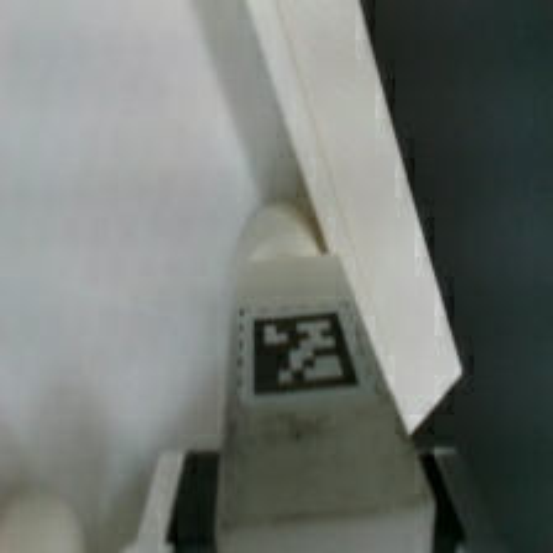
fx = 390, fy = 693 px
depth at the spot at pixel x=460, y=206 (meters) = 0.158
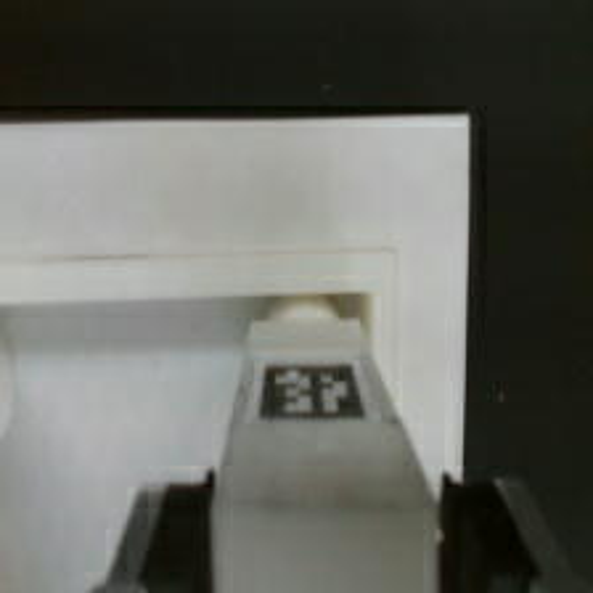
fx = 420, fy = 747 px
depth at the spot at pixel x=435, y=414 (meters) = 0.122
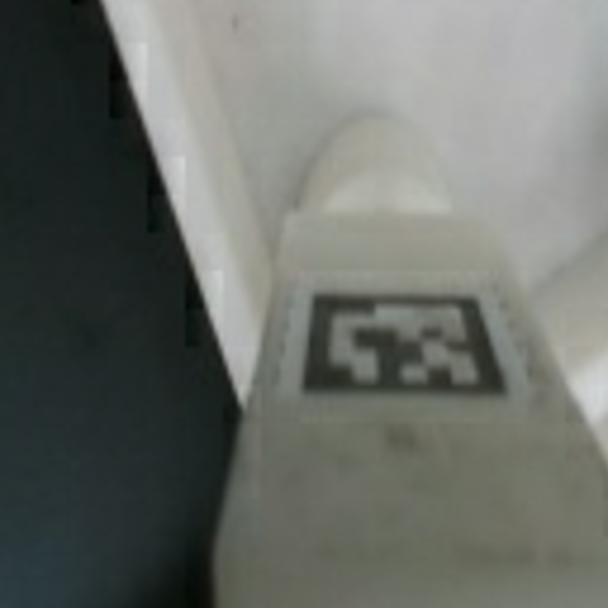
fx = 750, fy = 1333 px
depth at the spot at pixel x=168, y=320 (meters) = 0.161
